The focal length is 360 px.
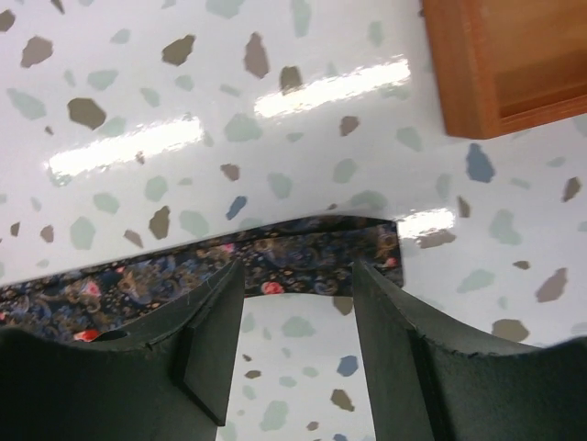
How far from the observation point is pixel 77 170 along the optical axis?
0.664 ft

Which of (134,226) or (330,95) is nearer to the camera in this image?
(330,95)

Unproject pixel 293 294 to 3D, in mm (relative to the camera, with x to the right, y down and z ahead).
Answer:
(-5, 40, 212)

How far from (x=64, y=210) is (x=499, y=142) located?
0.243m

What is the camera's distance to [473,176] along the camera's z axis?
18.6 centimetres

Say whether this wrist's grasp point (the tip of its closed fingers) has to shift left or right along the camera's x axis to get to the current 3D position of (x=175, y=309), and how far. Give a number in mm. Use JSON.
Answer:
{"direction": "left", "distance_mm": 31}

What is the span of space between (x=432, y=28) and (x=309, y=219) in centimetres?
10.8

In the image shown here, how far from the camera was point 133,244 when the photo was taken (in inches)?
8.35

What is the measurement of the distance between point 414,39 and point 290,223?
0.110m

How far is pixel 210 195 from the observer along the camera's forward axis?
20.0 cm

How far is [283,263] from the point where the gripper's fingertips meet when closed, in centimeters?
4.5

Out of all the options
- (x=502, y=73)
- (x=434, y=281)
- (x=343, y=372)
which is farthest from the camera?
(x=343, y=372)

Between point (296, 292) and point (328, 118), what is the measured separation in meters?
0.094

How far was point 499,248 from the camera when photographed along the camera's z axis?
0.641ft

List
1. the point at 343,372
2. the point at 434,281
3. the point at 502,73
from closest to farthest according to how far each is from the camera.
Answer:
the point at 502,73 → the point at 434,281 → the point at 343,372

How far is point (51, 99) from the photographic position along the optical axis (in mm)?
193

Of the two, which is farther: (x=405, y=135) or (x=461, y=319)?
(x=461, y=319)

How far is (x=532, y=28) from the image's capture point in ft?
0.533

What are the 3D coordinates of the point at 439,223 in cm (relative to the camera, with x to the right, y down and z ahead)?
(7.5, -0.1, 19.4)

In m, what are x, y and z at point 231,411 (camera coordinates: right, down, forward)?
(-0.046, 0.123, 0.239)

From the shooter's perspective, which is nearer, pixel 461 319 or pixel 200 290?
pixel 200 290

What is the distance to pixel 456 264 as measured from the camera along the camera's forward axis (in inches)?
7.86

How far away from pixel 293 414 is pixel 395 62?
218 millimetres

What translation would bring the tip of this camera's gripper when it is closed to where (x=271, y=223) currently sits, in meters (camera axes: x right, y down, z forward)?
(-0.015, -0.019, 0.052)

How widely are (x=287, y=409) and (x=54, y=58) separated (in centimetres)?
24.5

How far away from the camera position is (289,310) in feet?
0.707

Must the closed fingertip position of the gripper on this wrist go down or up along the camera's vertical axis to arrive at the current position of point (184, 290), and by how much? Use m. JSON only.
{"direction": "down", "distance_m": 0.020}
